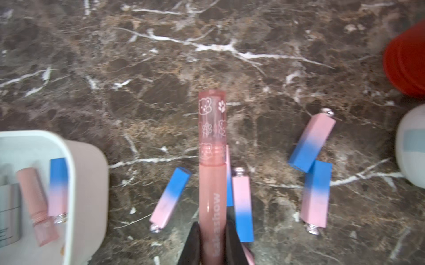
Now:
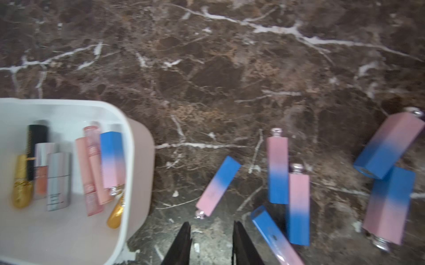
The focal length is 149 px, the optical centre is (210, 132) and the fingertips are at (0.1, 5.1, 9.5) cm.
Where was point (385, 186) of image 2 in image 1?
[311, 178]
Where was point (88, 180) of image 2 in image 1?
[37, 210]
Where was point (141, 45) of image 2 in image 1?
[91, 68]
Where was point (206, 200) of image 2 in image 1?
[159, 213]
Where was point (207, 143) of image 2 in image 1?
[161, 157]
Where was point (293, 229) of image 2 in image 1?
[240, 229]
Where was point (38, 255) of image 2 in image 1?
out of view
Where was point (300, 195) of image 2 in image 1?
[242, 197]
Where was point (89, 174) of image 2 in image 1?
[39, 203]
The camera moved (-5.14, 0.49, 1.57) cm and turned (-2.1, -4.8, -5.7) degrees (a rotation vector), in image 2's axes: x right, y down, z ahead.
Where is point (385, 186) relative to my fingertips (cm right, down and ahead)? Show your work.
In image 1: (311, 178)
Lens distortion: small
Without the rotation = (311, 178) rotated by (2.1, 4.8, 5.7) degrees = (324, 186)
Disparity in x = 324 - 385 = -61 px
Pixels from centre = 324 - 210 = 114 px
Depth = (focal length × move right - pixels from centre × move ahead) / disparity = (149 × (-5.14) - 114 × 1.57) / (-61) = (-765.86 - 178.98) / (-61) = -944.84 / (-61) = 15.5 cm
Right of the camera ≈ 18.3 cm
Down from the camera ≈ 5.2 cm
Offset = (right, down, depth) - fingertips = (18.3, 5.2, 15.5) - (0.1, 5.1, 9.5) = (18.2, 0.1, 6.0) cm
Between the fingers? no
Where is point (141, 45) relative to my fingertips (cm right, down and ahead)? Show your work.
In image 1: (91, 68)
Lens distortion: small
Without the rotation = (91, 68) rotated by (2.1, 4.8, 5.7) degrees = (115, 55)
Disparity in x = 115 - 141 = -26 px
Pixels from centre = 115 - 210 = -95 px
Depth = (focal length × move right - pixels from centre × move ahead) / disparity = (149 × (-5.14) - (-95) × 1.57) / (-26) = (-765.86 - (-149.15)) / (-26) = -616.71 / (-26) = 23.7 cm
Right of the camera ≈ -11.0 cm
Down from the camera ≈ -13.0 cm
Offset = (right, down, depth) - fingertips = (-11.0, -13.0, 23.7) - (0.1, 5.1, 9.5) = (-11.1, -18.1, 14.2) cm
Between the fingers? no
